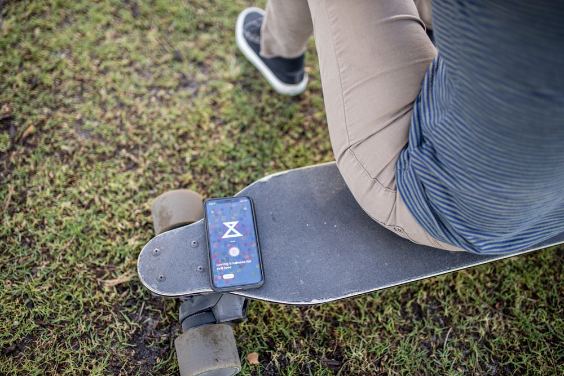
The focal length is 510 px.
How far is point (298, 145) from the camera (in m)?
1.03
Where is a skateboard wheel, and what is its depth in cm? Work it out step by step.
Pixel: (176, 209)
Edges: (153, 219), (202, 199)
Size in the image = √((202 - 153)² + (219 - 199)²) = 53 px
Real size ≈ 8.8 cm
Distance = focal length × real size / size in the image = 510 × 8.8 / 53 = 84.7 cm
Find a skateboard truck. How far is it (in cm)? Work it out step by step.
Pixel: (212, 310)
Edges: (179, 314), (248, 306)
Size in the image = √((248 - 179)² + (314 - 306)²) = 69 px
Real size ≈ 10.8 cm
Distance = focal length × real size / size in the image = 510 × 10.8 / 69 = 79.8 cm
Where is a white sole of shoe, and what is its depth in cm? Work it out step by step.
Pixel: (261, 64)
Edges: (237, 17), (291, 94)
Size in the image = √((291 - 237)² + (94 - 17)²) = 94 px
Real size ≈ 20.0 cm
Distance = focal length × real size / size in the image = 510 × 20.0 / 94 = 108.5 cm
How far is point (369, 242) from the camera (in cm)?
79.2
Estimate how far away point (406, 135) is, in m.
0.68
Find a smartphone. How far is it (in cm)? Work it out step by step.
Pixel: (233, 244)
Edges: (226, 198), (239, 289)
Size in the image = √((239 - 226)² + (289 - 198)²) = 92 px
Real size ≈ 13.9 cm
Distance = focal length × real size / size in the image = 510 × 13.9 / 92 = 77.1 cm
